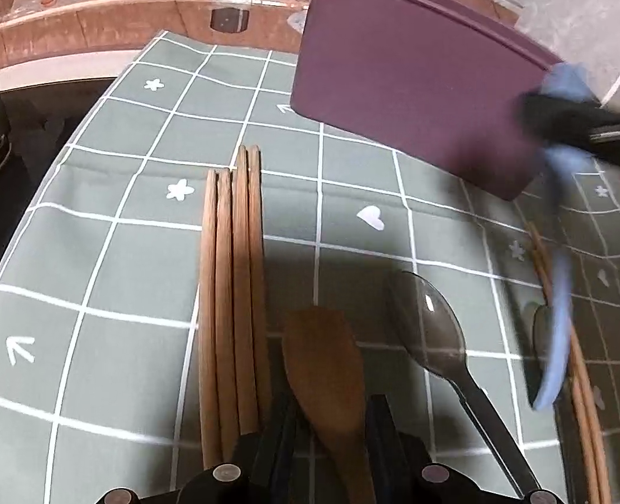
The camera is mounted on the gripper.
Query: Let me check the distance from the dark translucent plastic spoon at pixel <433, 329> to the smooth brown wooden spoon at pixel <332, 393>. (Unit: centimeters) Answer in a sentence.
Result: Going straight from the dark translucent plastic spoon at pixel <433, 329> to the smooth brown wooden spoon at pixel <332, 393> covers 6.0 cm.
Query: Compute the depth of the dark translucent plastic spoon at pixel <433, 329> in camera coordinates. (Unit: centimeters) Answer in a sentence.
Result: In this image, the depth of the dark translucent plastic spoon at pixel <433, 329> is roughly 15.5 cm.
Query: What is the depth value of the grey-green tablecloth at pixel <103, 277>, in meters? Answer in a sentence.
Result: Looking through the camera, the grey-green tablecloth at pixel <103, 277> is about 0.138 m away.
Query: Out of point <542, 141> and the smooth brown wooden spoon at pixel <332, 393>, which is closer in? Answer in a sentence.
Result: In the comparison between point <542, 141> and the smooth brown wooden spoon at pixel <332, 393>, the closer to the camera is point <542, 141>.
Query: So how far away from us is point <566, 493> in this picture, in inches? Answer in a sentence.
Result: Relative to the camera, point <566, 493> sits at a depth of 4.4 in.
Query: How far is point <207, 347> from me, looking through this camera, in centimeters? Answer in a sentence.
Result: Seen from the camera, point <207, 347> lies at a depth of 12.7 cm.
